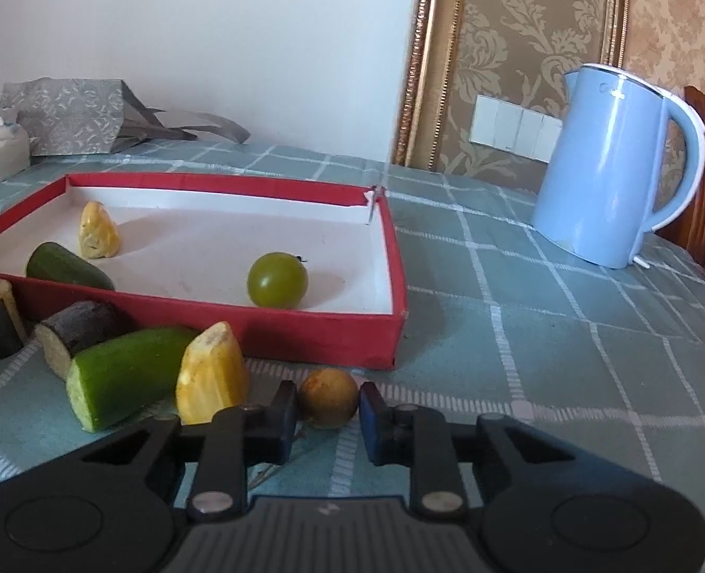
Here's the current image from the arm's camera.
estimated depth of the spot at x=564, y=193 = 41.7 centimeters
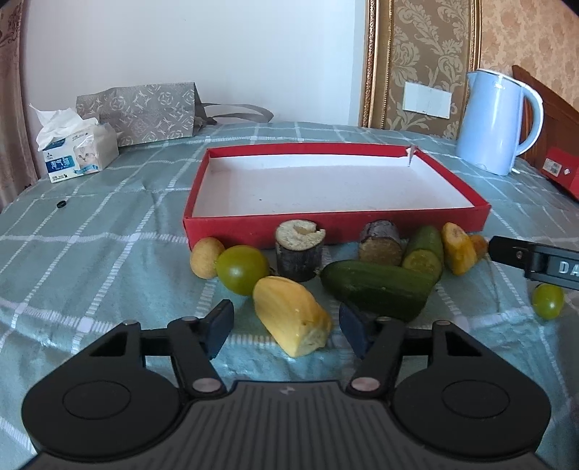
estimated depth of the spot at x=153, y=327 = 15.7 centimeters
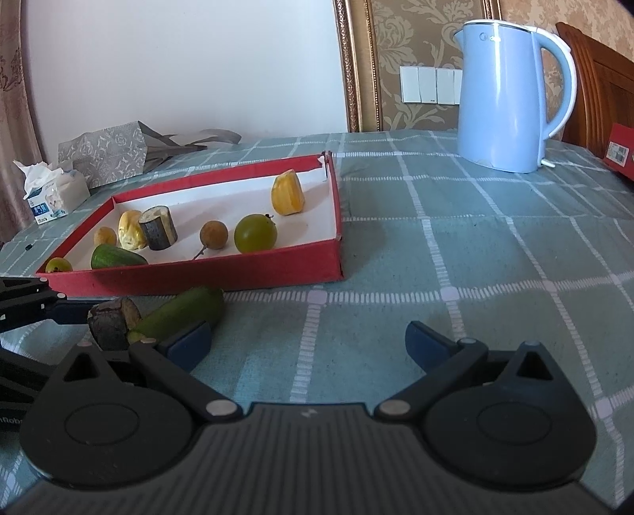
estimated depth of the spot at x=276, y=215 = 30.2 centimeters
